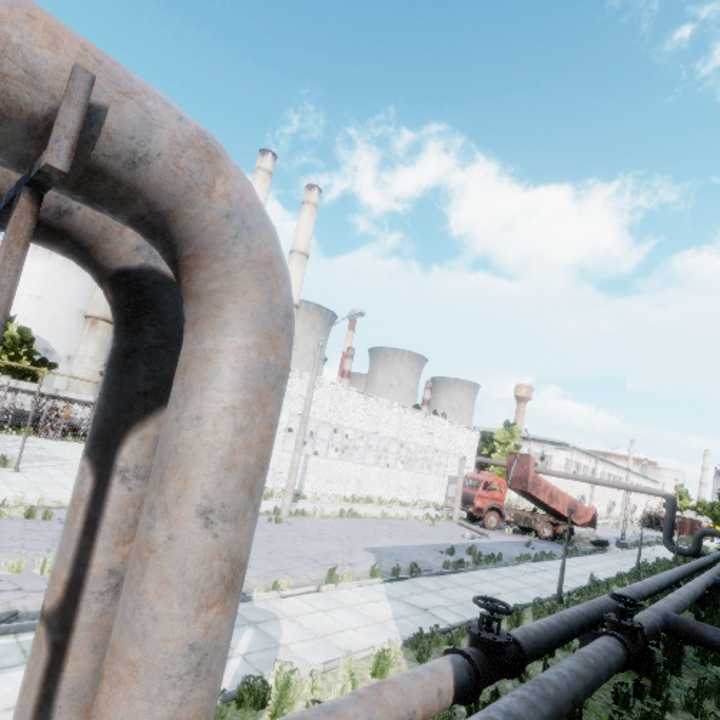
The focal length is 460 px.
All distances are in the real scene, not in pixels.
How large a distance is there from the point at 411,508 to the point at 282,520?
18.2m

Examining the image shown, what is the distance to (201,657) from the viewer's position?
2044mm

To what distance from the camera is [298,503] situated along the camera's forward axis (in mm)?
26580

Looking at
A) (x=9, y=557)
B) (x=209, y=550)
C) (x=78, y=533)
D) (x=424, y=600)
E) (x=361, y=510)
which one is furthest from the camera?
(x=361, y=510)

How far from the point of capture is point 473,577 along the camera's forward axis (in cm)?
1705

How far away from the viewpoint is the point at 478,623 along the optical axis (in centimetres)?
722

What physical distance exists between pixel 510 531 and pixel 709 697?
905 inches

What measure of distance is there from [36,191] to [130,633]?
1.94 metres

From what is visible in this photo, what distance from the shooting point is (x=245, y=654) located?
776 cm

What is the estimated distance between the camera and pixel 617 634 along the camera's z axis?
8.98 meters

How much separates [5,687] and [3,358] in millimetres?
38875

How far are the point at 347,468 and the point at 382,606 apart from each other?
20895 millimetres

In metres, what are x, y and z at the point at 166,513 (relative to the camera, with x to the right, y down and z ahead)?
(-0.91, 0.73, 2.09)

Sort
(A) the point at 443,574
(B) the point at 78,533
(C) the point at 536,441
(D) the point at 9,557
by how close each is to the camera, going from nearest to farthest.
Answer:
(B) the point at 78,533
(D) the point at 9,557
(A) the point at 443,574
(C) the point at 536,441

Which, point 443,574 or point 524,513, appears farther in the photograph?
point 524,513

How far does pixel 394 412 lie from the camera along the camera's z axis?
36.5 meters

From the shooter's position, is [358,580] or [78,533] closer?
[78,533]

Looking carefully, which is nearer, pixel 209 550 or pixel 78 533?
pixel 209 550

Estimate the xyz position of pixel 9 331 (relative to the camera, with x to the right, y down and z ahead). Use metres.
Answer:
(-29.35, -2.29, 37.64)

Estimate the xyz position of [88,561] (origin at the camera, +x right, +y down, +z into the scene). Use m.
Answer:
(-1.67, 1.24, 2.67)

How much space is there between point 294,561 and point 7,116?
14595 mm

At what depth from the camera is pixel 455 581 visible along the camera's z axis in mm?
15876

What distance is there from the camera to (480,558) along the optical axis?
19376 millimetres
